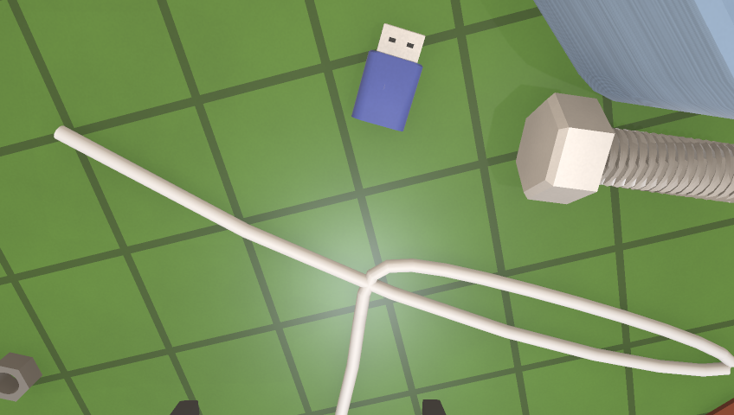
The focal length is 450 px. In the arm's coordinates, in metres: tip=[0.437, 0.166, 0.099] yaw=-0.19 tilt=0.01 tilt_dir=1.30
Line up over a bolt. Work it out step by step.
Bolt: pixel (634, 161)
Where the gripper would land: (323, 315)
Gap right in the picture ~ 0.101 m
Gap up in the picture ~ 0.071 m
Picture right, in the arm's axes = (cos(yaw), sin(yaw)) = (cos(-0.19), sin(-0.19)) = (0.982, -0.189)
Picture up, in the arm's axes = (-sin(yaw), cos(yaw)) = (0.189, 0.982)
Move = gap right * picture right + gap up * picture up = 0.101 * (0.982, -0.189) + 0.071 * (0.189, 0.982) = (0.113, 0.051) m
New position = tip + move = (0.437, 0.166) + (0.113, 0.051) = (0.550, 0.217) m
Distance to move = sqrt(0.113**2 + 0.051**2) = 0.124 m
Lined up to begin with (within 0.02 m)? 0.124 >= 0.02, so no
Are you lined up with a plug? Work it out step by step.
Plug: pixel (389, 79)
Where the gripper would land: (323, 315)
Gap right in the picture ~ 0.024 m
Gap up in the picture ~ 0.094 m
Picture right, in the arm's axes = (cos(yaw), sin(yaw)) = (cos(-0.19), sin(-0.19)) = (0.982, -0.189)
Picture up, in the arm's axes = (-sin(yaw), cos(yaw)) = (0.189, 0.982)
Move = gap right * picture right + gap up * picture up = 0.024 * (0.982, -0.189) + 0.094 * (0.189, 0.982) = (0.041, 0.088) m
New position = tip + move = (0.437, 0.166) + (0.041, 0.088) = (0.478, 0.254) m
Distance to move = sqrt(0.041**2 + 0.088**2) = 0.097 m
Lined up (within 0.02 m)? 0.097 >= 0.02, so no
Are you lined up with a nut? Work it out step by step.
Nut: pixel (21, 371)
Where the gripper would land: (323, 315)
Gap right in the picture ~ -0.121 m
Gap up in the picture ~ -0.021 m
Picture right, in the arm's axes = (cos(yaw), sin(yaw)) = (cos(-0.19), sin(-0.19)) = (0.982, -0.189)
Picture up, in the arm's axes = (-sin(yaw), cos(yaw)) = (0.189, 0.982)
Move = gap right * picture right + gap up * picture up = -0.121 * (0.982, -0.189) + (-0.021) * (0.189, 0.982) = (-0.123, 0.002) m
New position = tip + move = (0.437, 0.166) + (-0.123, 0.002) = (0.314, 0.168) m
Distance to move = sqrt((-0.123)**2 + 0.002**2) = 0.123 m
Lined up (within 0.02 m)? 0.123 >= 0.02, so no
